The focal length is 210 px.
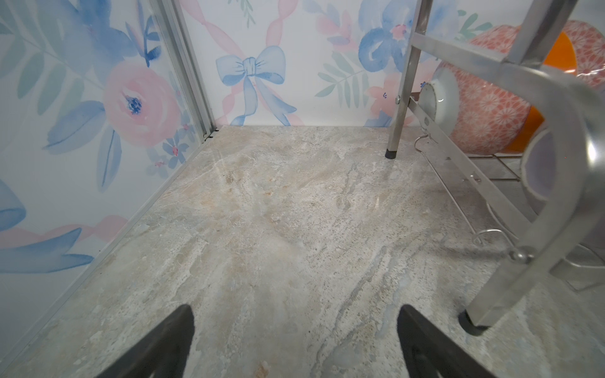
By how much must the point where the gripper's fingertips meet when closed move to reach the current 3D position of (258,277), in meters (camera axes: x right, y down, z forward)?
(-0.037, 0.023, 0.106)

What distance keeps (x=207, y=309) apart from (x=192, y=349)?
27 mm

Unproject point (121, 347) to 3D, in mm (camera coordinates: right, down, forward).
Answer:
(-138, 113, 166)

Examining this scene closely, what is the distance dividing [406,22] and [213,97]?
388 mm

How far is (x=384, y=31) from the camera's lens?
358 millimetres

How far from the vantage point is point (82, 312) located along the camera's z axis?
0.188m

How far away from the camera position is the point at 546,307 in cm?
16.9

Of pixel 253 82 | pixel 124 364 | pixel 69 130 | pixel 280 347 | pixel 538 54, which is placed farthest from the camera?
pixel 253 82

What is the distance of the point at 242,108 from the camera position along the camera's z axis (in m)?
0.474

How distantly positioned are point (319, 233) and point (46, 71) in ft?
1.122

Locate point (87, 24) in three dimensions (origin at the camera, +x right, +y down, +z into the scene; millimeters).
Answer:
(-265, -200, 267)

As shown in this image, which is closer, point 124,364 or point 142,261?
point 124,364

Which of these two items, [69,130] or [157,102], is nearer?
[69,130]

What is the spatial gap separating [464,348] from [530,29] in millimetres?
185

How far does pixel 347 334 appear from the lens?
163mm

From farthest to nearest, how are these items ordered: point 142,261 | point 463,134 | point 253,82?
point 253,82 > point 142,261 > point 463,134

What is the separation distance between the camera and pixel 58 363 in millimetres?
161

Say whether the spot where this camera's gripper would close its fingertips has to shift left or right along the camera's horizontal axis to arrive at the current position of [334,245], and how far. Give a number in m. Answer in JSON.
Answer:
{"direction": "right", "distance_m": 0.039}

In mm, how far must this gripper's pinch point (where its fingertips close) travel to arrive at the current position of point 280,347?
88

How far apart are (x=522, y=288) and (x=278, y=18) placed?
44.7 centimetres

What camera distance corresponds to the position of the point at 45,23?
0.754 feet

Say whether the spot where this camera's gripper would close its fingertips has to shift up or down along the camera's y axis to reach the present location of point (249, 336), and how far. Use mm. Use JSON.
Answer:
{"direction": "down", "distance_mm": 54}

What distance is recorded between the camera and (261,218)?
255 mm

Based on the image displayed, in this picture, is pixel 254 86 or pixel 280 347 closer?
pixel 280 347

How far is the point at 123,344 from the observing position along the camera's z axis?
0.550ft

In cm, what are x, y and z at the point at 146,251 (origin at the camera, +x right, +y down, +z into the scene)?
(-16.4, 5.9, 23.0)

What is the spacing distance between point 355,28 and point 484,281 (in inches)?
15.14
